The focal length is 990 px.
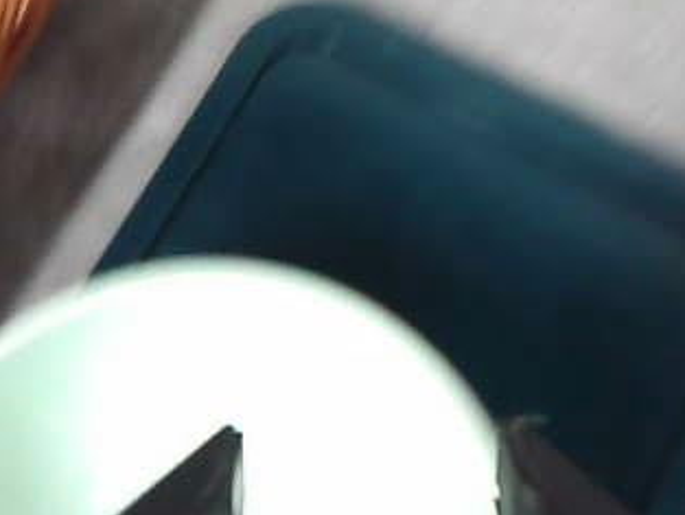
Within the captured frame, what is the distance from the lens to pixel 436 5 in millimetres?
266

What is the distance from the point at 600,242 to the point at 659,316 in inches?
0.91

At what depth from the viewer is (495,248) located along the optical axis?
250 mm

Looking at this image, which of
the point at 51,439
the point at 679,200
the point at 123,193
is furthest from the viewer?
the point at 123,193

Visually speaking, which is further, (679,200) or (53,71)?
(53,71)

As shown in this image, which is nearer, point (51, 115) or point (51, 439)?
point (51, 439)

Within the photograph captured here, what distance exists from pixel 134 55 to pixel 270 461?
11.7 cm

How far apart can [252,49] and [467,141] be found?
0.205ft

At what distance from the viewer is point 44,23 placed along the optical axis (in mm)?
277

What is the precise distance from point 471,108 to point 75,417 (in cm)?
12.3

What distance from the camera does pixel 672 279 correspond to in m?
0.24

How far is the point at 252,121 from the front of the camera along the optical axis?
0.26 m

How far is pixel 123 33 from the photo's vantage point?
273 millimetres

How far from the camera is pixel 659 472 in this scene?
9.31 inches

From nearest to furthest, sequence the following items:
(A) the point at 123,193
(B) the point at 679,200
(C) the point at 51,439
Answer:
(C) the point at 51,439 < (B) the point at 679,200 < (A) the point at 123,193

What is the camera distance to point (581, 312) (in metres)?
0.24

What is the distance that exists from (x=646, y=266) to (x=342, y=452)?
88 mm

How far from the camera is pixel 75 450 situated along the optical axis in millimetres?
218

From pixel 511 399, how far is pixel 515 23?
100 mm

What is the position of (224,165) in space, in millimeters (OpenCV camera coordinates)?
(-31, -24, 261)

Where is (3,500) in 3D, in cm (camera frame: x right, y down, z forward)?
(-7.1, 5.1, 21.2)

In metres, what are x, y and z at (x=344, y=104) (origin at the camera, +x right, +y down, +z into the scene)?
(0.001, -0.041, 0.260)
